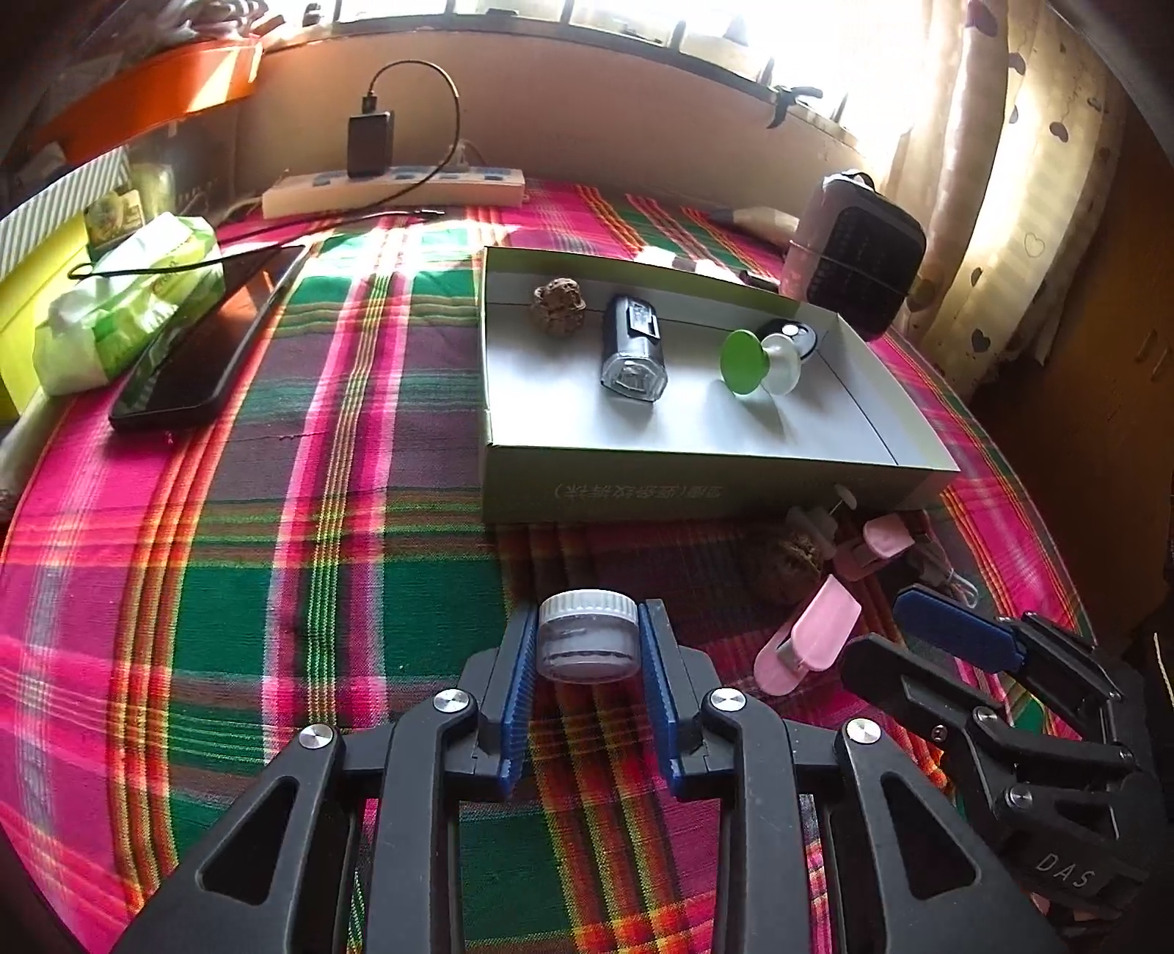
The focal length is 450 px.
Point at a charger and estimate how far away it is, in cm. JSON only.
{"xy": [370, 144], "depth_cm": 27.8}
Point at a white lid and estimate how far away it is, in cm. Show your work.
Location: (588, 603)
Endpoints: (540, 607), (636, 607)
Apparent span = 636 - 540 = 96 px
Physical span ≈ 2.4 cm
Depth = focal length · physical span / apparent span = 450 · 2.4 / 96 = 11.2 cm
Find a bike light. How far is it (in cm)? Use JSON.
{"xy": [632, 352], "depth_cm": 18.7}
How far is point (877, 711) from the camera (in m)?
0.131
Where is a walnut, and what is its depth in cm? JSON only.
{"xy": [558, 307], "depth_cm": 19.8}
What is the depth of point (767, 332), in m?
0.255
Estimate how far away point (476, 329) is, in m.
0.212
